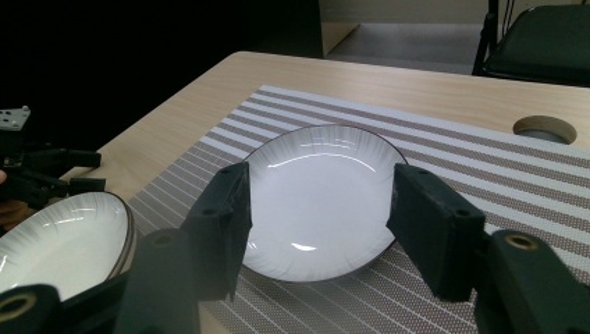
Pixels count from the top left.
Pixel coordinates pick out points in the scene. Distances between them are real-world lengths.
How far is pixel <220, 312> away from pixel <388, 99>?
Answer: The distance is about 12.4 inches.
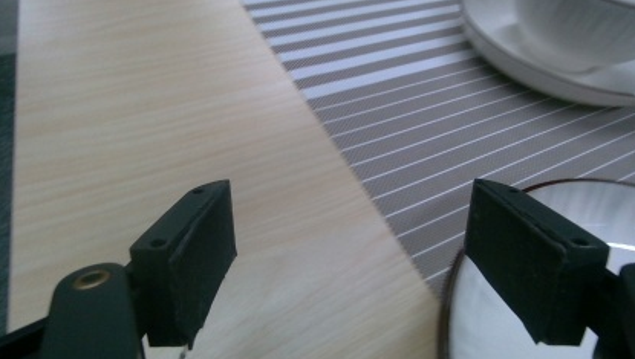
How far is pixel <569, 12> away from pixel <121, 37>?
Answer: The distance is about 12.6 inches.
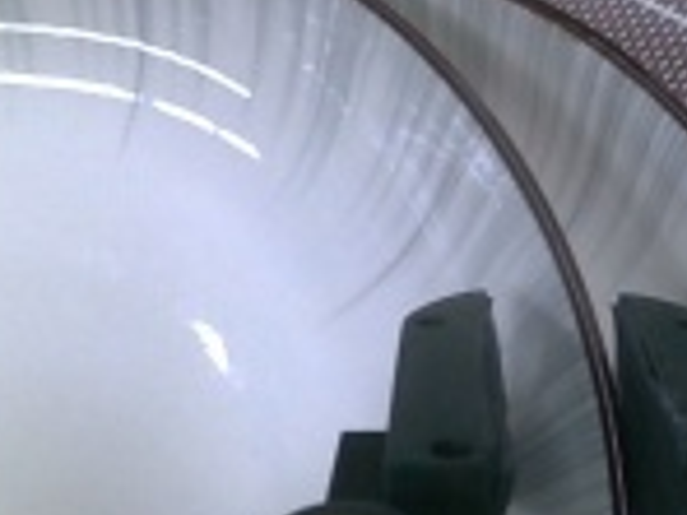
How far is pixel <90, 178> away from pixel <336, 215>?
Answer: The distance is about 1.9 inches.
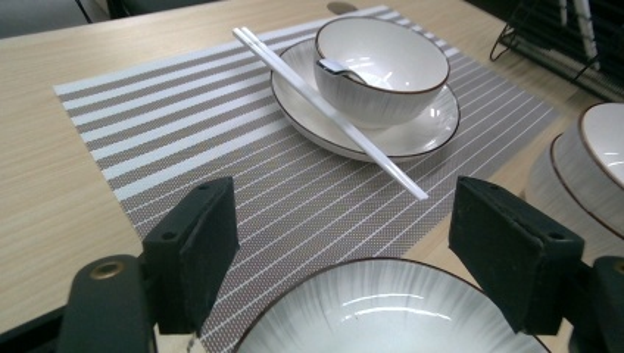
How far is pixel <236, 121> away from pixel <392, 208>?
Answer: The distance is about 6.2 inches.
